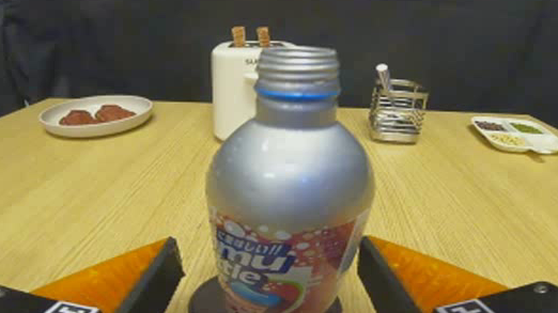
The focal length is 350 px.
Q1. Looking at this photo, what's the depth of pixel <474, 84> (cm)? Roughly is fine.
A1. 75

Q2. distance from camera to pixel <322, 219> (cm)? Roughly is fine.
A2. 12

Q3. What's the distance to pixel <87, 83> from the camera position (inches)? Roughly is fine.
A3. 34

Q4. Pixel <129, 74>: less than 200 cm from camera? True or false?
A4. true

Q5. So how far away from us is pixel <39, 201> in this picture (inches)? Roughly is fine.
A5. 13

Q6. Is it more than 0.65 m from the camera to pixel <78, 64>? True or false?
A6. true

